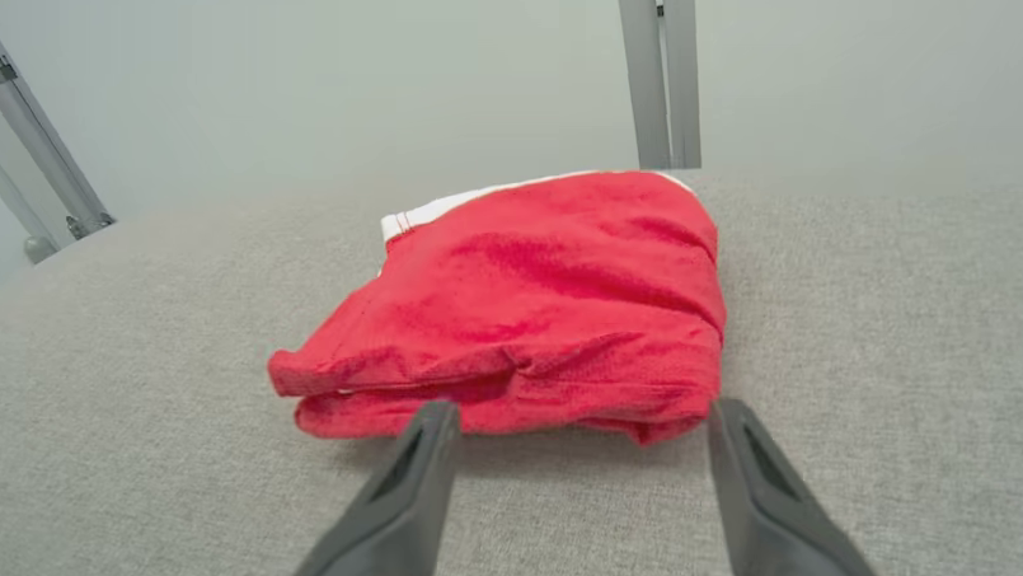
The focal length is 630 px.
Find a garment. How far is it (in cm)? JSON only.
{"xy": [539, 315], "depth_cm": 22.9}
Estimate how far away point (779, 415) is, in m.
0.225
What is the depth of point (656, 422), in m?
0.206
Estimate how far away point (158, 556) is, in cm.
23.5
